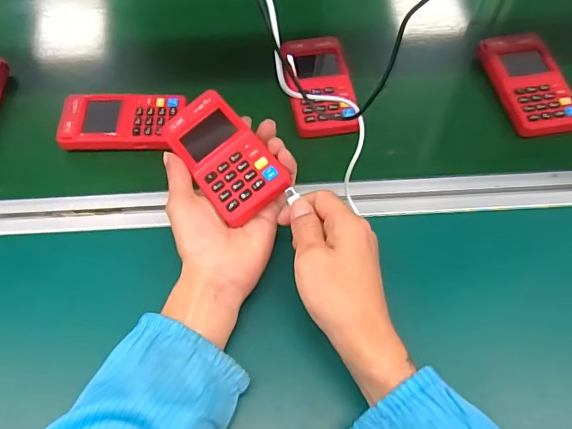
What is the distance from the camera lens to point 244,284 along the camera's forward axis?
390 mm

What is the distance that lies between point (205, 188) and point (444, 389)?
250 millimetres

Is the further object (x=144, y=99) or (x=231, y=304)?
(x=144, y=99)

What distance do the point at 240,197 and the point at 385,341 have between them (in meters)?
0.169

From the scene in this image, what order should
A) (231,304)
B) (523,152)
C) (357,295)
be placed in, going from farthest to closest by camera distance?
(523,152)
(231,304)
(357,295)

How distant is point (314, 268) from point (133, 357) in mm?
152

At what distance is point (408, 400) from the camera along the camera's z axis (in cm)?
30.9

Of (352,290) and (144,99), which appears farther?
(144,99)

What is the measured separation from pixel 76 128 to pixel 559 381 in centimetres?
51.4

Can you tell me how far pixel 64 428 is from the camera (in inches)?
12.19

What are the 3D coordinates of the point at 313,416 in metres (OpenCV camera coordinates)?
(0.021, 0.162, 0.372)

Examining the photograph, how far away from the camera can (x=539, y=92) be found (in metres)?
0.529

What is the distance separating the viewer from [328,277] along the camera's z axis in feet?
1.110

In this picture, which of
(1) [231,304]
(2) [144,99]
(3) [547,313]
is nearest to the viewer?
(1) [231,304]

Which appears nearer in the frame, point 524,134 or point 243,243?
point 243,243

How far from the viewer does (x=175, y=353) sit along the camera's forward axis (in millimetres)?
339

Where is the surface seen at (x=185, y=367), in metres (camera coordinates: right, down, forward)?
(-0.075, 0.113, 0.335)

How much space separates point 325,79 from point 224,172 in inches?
7.34

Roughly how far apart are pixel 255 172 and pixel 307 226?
72mm

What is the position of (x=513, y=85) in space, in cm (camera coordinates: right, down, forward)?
(24.3, -13.9, 53.5)

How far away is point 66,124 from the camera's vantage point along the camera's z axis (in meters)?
0.495

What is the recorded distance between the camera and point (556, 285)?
44.4 cm

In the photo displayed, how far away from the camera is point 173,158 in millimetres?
430
